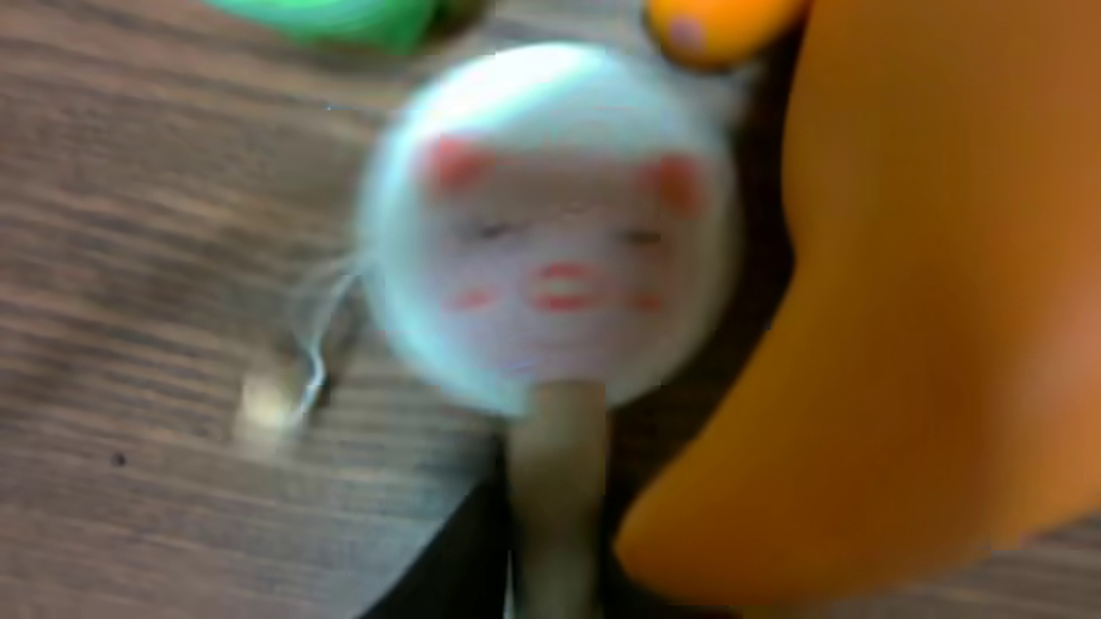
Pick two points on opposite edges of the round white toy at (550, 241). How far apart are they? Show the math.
Actual size ≈ 5.0 cm
Edge pixels: (533, 44), (563, 380)
Size in the image = sqrt((563 - 533)^2 + (380 - 44)^2) = 337 px
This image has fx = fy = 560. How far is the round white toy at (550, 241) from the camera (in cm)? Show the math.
Depth = focal length * actual size / size in the image = 560 * 5.0 / 337 = 8.3 cm
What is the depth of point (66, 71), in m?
0.090
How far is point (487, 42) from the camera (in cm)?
8.4
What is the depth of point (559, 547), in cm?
8.4
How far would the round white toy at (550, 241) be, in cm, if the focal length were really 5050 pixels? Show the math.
Depth = focal length * actual size / size in the image = 5050 * 5.0 / 337 = 74.9 cm
